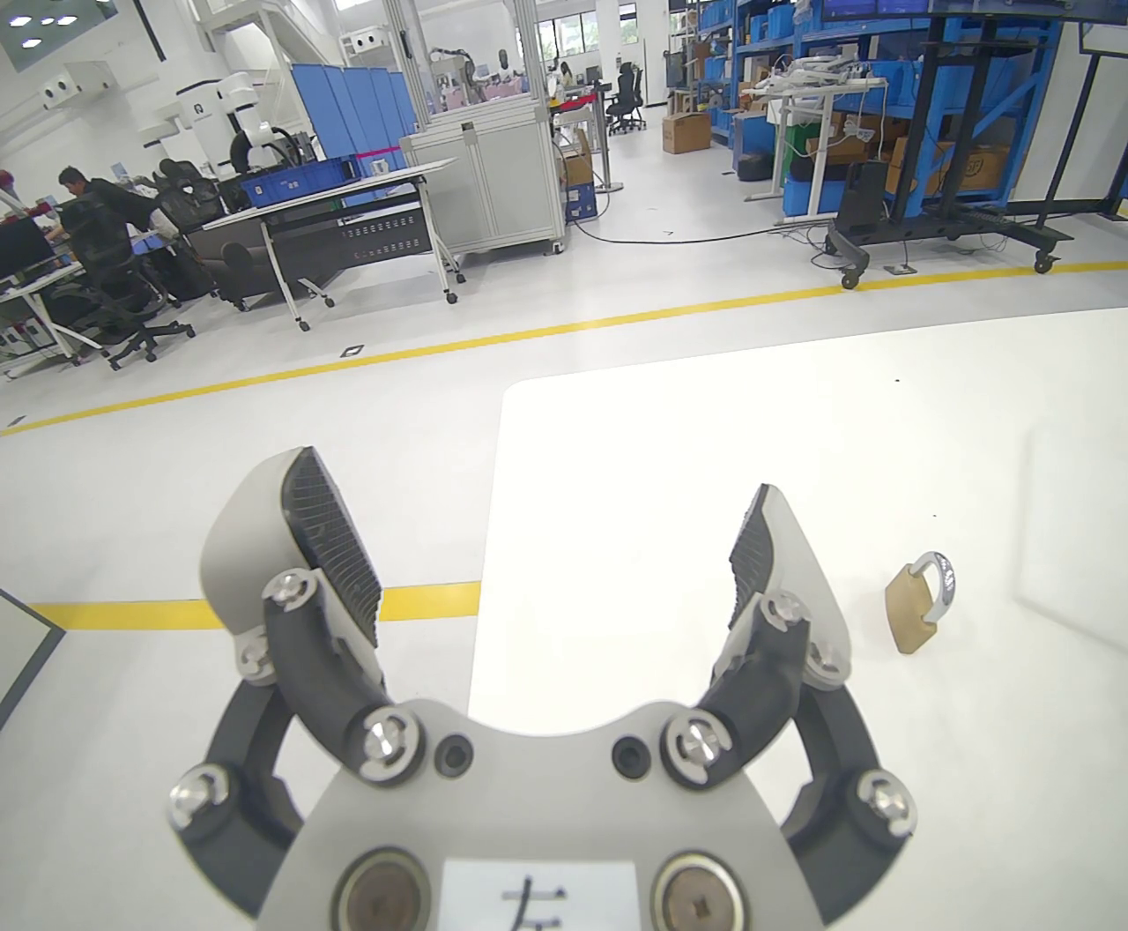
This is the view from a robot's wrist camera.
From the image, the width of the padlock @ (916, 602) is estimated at 0.035 m.
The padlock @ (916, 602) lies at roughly 0.235 m from the camera.
